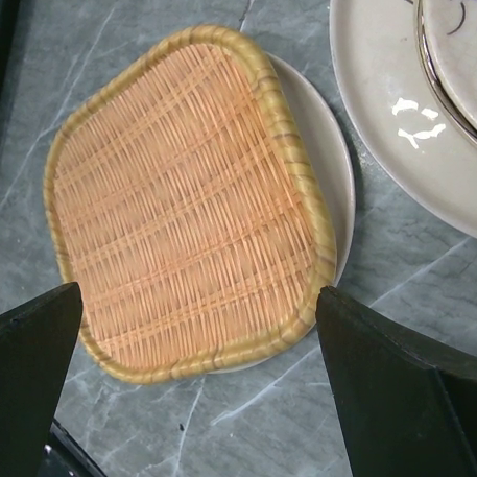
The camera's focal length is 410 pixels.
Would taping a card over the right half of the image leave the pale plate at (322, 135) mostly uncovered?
no
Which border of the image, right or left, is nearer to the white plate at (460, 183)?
right
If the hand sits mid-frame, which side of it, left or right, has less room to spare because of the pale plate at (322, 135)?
right
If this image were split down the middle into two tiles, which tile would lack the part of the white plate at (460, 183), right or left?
left
